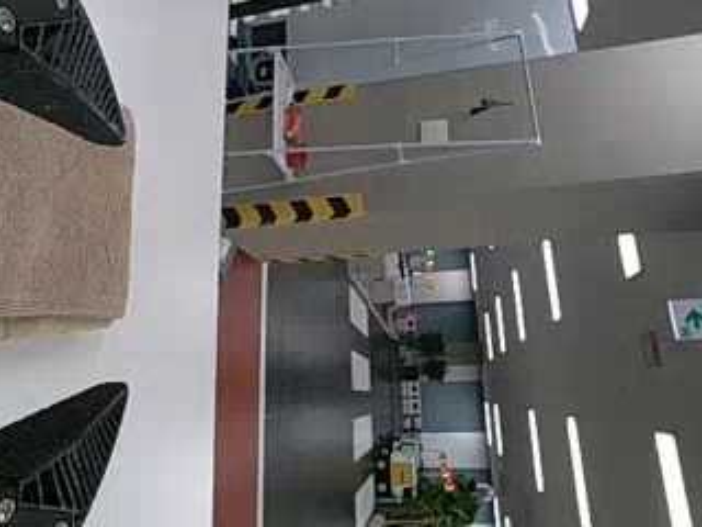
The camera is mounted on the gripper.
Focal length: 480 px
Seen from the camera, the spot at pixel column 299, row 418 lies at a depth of 3.80 m.
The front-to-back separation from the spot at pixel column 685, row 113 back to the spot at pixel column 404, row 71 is 0.34 m.
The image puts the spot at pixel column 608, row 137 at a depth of 2.18 m.
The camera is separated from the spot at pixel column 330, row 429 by 4.80 m.
